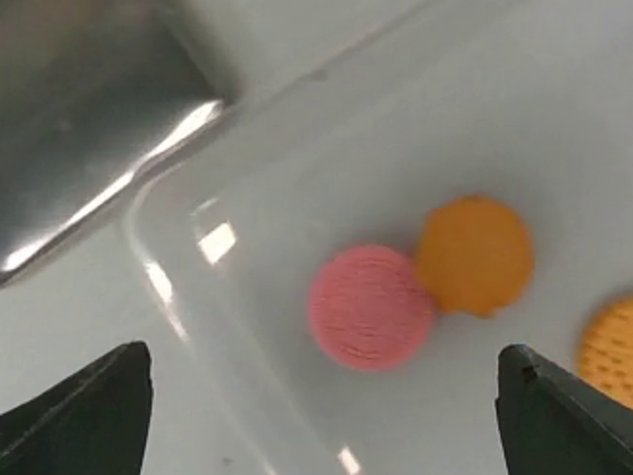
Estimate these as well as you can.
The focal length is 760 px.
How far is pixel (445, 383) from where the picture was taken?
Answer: About 27.2 cm
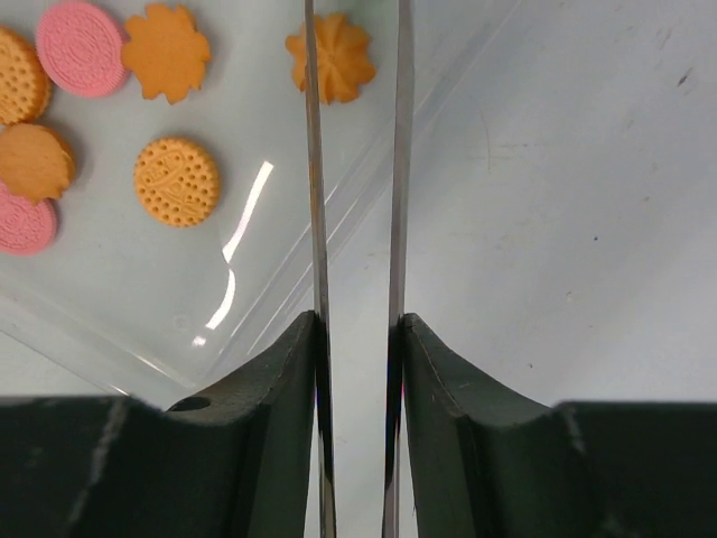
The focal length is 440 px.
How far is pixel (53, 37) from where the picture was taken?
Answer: About 21.6 cm
